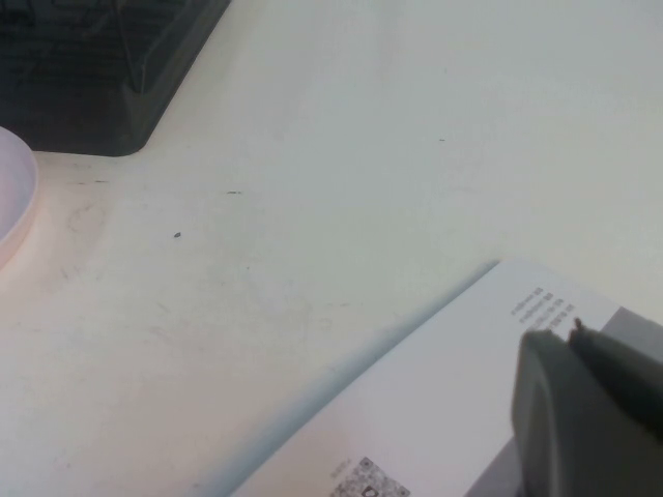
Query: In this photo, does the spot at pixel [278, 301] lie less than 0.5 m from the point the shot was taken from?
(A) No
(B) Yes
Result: B
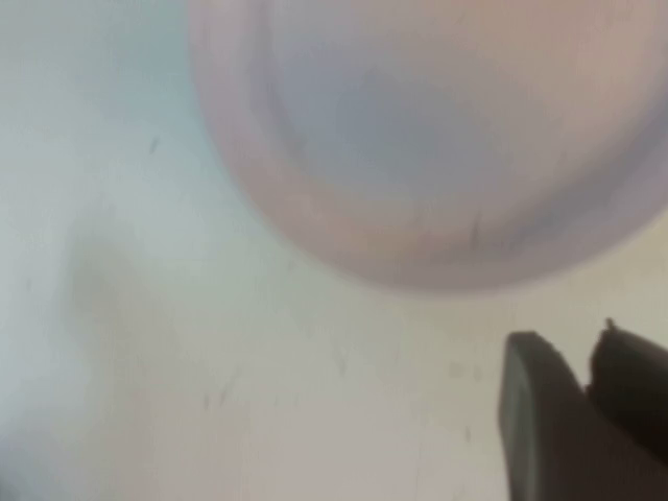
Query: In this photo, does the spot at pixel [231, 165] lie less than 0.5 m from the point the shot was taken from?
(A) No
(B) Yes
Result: B
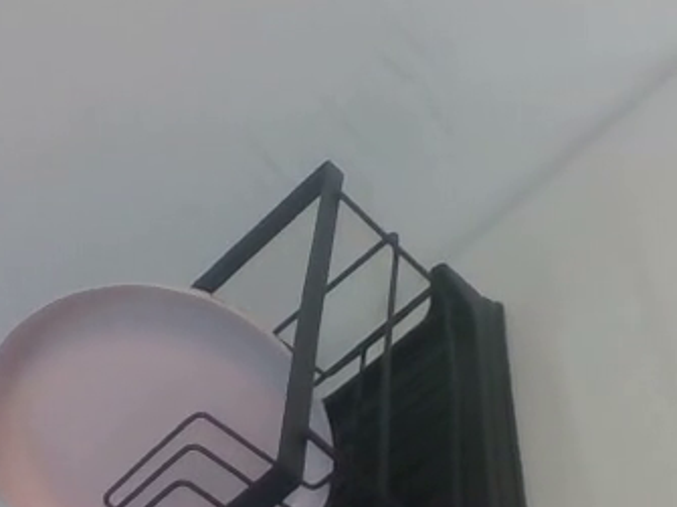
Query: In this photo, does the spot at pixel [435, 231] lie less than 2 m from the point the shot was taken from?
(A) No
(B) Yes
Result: B
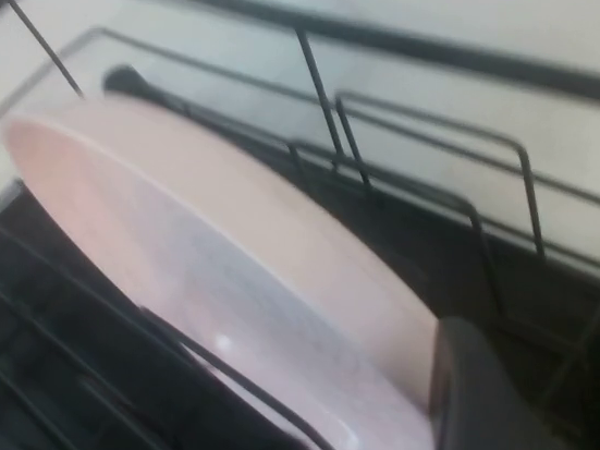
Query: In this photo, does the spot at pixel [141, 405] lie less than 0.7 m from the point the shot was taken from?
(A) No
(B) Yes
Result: B
